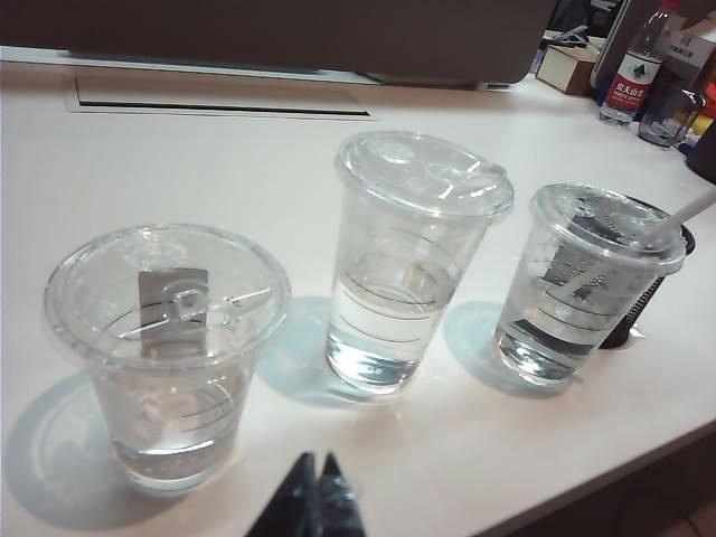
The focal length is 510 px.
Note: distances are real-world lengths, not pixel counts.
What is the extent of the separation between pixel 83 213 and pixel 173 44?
1.254 feet

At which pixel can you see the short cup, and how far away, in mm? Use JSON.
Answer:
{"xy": [169, 337], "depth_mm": 209}

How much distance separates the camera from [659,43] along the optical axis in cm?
93.7

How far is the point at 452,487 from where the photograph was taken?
0.289 m

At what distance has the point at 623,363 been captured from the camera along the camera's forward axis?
0.411m

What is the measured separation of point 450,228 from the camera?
0.247 metres

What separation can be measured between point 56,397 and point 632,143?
96.3 cm

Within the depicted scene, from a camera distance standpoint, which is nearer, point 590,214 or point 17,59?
point 590,214

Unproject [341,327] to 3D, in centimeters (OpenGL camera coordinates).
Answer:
(-1.6, -3.5, -30.8)

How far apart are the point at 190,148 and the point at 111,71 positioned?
0.773 feet

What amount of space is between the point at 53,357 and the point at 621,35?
44.03 inches

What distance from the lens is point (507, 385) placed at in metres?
0.363

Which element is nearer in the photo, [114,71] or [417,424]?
[417,424]

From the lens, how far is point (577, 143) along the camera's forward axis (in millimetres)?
859

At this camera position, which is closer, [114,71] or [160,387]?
[160,387]

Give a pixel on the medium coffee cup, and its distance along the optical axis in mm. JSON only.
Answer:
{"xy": [587, 281], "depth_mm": 303}

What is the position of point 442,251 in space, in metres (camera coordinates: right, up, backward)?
(0.038, 0.009, -0.259)

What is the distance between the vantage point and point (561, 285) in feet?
1.027

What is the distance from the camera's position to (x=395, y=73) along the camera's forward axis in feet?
2.876
